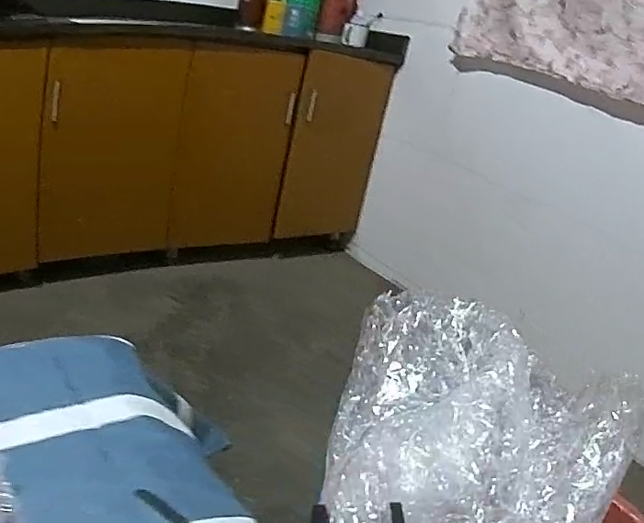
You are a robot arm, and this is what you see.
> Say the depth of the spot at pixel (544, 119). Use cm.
about 147.7 cm
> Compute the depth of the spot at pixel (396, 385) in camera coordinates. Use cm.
about 14.8 cm
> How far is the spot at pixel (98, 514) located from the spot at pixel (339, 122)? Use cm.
about 175.6 cm
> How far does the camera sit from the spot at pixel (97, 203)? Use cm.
about 155.2 cm
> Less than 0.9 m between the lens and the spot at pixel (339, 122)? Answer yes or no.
no
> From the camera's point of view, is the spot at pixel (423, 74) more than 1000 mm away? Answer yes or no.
yes
